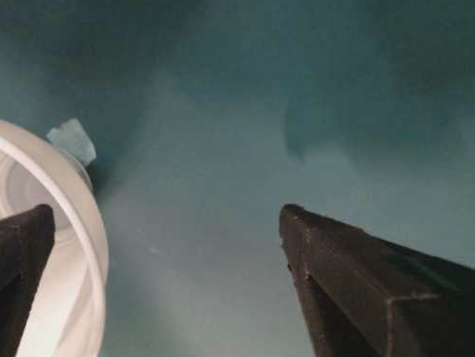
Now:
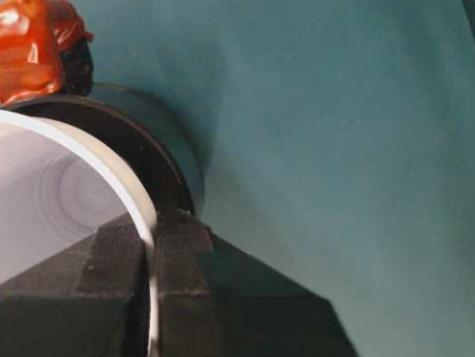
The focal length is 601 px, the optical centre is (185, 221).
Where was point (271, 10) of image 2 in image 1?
out of view
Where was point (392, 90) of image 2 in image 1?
out of view
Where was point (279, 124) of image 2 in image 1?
out of view
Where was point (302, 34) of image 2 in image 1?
out of view
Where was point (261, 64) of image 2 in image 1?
out of view
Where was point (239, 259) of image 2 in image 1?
on the gripper
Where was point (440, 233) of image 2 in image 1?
out of view
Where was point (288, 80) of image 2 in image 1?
out of view
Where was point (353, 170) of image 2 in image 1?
out of view
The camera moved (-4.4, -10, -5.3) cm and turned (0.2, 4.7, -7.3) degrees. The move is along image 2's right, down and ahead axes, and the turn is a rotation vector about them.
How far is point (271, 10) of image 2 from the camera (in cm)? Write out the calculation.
Match in image 1: out of view, so can't triangulate
Estimated depth ≈ 20.2 cm
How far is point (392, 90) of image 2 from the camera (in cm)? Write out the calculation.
Match in image 1: out of view, so can't triangulate
Estimated depth ≈ 20.7 cm
